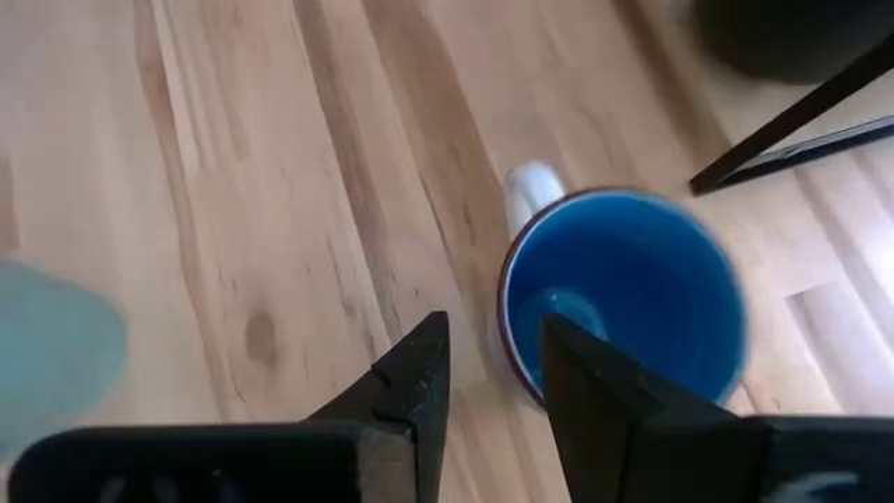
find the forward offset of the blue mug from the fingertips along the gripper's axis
10.6 centimeters or so.

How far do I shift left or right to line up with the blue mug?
Roughly 7.1 centimeters right.

